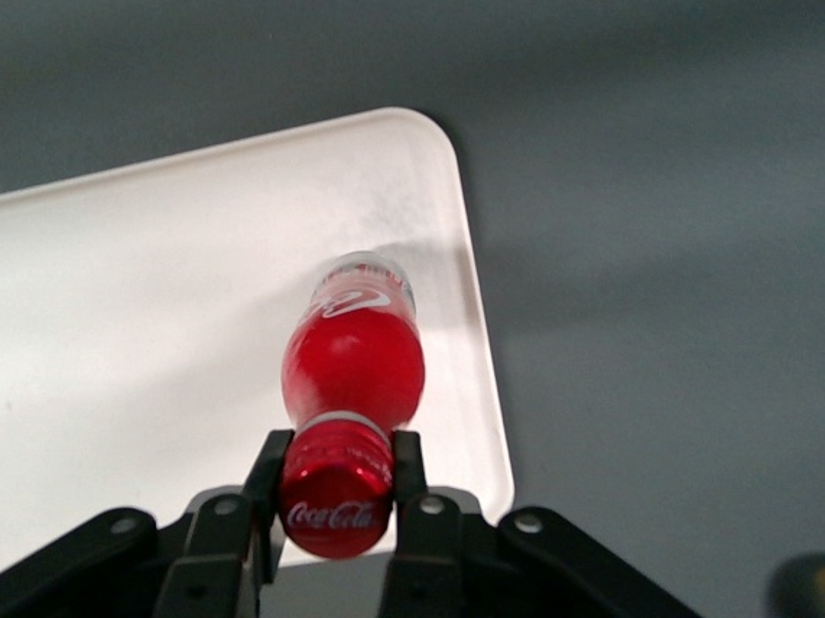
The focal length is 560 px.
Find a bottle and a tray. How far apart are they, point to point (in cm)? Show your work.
Bottle: pixel (351, 357), depth ~ 17.3 cm
Tray: pixel (119, 331), depth ~ 33.9 cm
Difference across the image ~ 14.8 cm
Depth difference = 33.9 - 17.3 = 16.6 cm
Straight-line distance = sqrt(difference across the image**2 + depth difference**2) = sqrt(14.8**2 + 16.6**2) = 22.2 cm
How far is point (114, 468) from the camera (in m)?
0.36
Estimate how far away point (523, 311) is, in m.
0.33
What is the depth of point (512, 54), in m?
0.29
